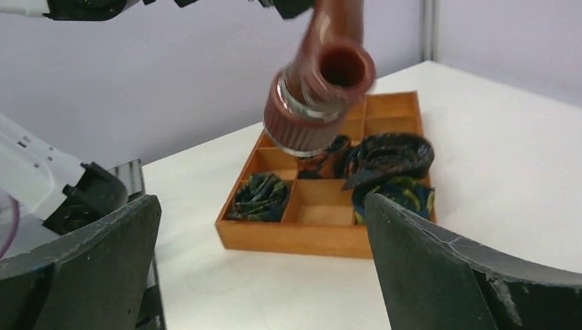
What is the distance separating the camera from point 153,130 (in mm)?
723

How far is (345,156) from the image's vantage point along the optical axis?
1.643 feet

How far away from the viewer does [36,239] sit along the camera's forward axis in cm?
56.1

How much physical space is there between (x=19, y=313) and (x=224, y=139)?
0.680 metres

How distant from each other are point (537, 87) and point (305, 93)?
2.400ft

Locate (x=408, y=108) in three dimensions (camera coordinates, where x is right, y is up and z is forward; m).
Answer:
(0.203, 0.099, 0.640)

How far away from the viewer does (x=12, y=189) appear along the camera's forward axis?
1.151ft

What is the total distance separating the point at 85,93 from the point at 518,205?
70.4cm

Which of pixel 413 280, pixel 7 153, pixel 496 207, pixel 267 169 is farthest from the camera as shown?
pixel 267 169

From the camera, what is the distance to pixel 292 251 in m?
0.451

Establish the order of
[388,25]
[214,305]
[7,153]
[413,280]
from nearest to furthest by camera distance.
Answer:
1. [413,280]
2. [7,153]
3. [214,305]
4. [388,25]

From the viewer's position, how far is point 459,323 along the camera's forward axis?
0.081 m

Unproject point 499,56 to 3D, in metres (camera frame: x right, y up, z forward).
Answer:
(0.413, 0.216, 0.741)

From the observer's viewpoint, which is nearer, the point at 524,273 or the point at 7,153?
the point at 524,273

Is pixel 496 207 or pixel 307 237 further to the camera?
pixel 496 207

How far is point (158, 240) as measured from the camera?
1.692 feet

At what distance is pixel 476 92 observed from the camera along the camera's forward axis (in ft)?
2.347

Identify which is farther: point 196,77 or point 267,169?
point 196,77

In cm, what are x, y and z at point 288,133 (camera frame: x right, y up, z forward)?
(-0.1, 1.4, 16.1)

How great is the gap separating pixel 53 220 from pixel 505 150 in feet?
1.991

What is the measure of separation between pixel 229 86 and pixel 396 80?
37.2 centimetres

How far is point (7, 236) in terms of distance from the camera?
578mm

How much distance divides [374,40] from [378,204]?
76.8cm
